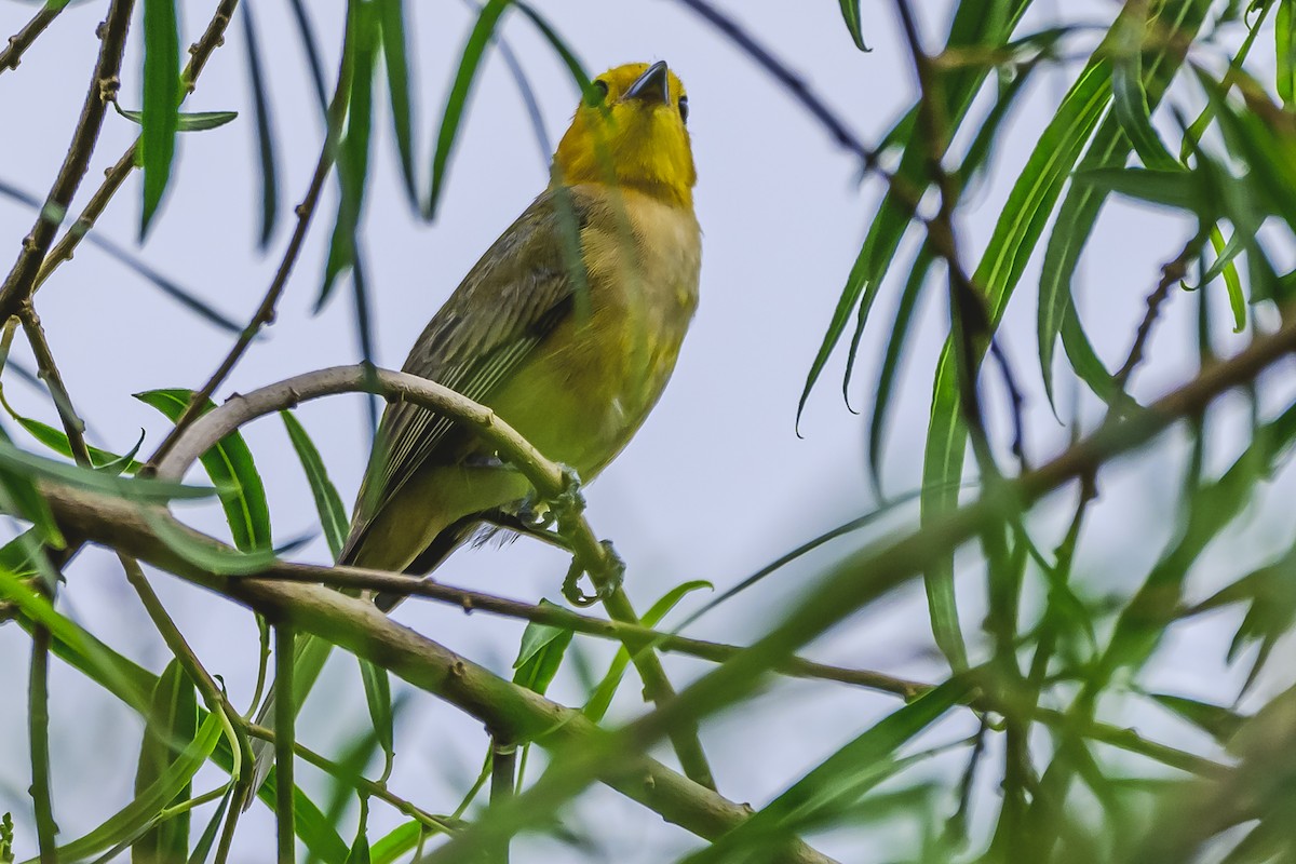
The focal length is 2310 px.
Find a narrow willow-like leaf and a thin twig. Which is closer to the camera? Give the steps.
Narrow willow-like leaf: at (996, 291), depth ≈ 42.8 cm
Thin twig: at (578, 624), depth ≈ 38.7 cm
Depths: 38.7 < 42.8
Closer: thin twig
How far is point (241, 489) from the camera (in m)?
0.474
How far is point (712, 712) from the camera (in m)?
0.290
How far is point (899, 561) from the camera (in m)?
0.282
